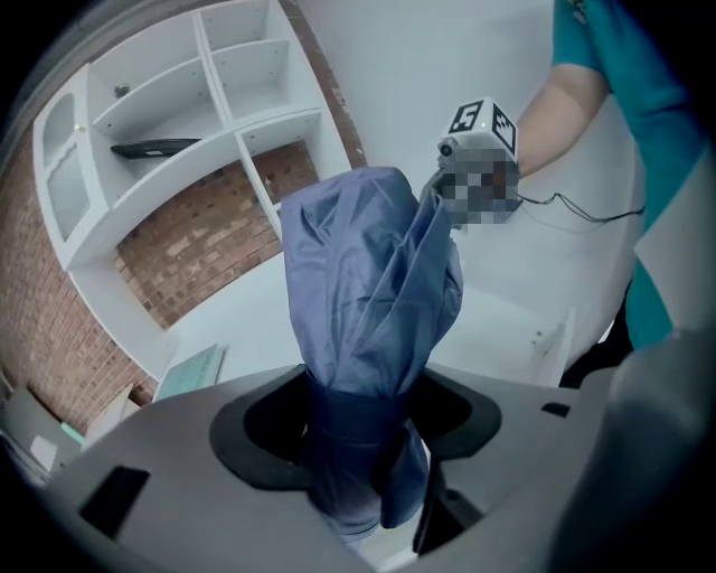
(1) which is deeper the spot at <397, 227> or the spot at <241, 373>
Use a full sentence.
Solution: Measured from the camera, the farther of the spot at <397, 227> and the spot at <241, 373> is the spot at <241, 373>.
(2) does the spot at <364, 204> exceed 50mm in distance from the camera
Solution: yes
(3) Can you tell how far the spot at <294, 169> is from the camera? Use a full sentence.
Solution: The depth of the spot at <294, 169> is 647mm.
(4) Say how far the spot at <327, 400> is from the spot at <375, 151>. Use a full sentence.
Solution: Measured point to point, the spot at <327, 400> and the spot at <375, 151> are 997mm apart.
